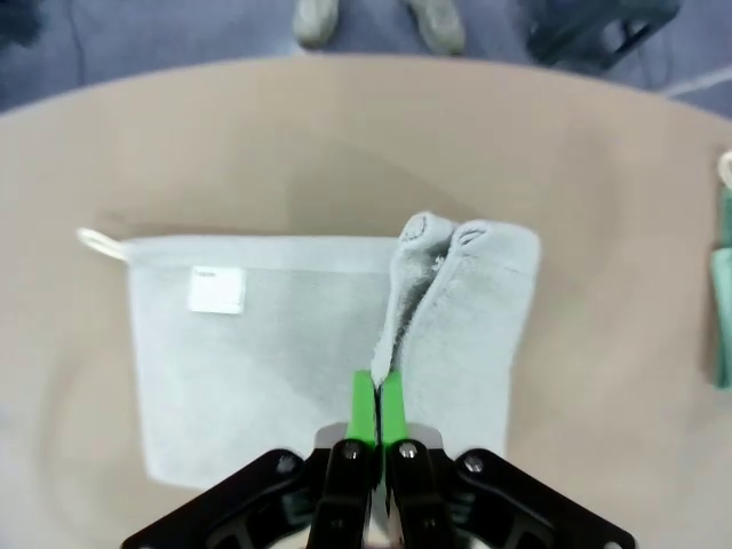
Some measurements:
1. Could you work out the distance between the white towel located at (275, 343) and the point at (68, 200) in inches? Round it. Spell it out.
Seven inches.
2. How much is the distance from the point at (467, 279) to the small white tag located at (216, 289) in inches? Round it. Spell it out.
Six inches.
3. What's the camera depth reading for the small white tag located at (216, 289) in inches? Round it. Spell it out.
Nine inches.
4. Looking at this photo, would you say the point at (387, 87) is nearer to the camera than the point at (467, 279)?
No.
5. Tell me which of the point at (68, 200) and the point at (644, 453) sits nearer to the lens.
The point at (68, 200).
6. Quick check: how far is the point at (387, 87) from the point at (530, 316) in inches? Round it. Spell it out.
Seven inches.
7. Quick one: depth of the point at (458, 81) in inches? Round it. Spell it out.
Nine inches.
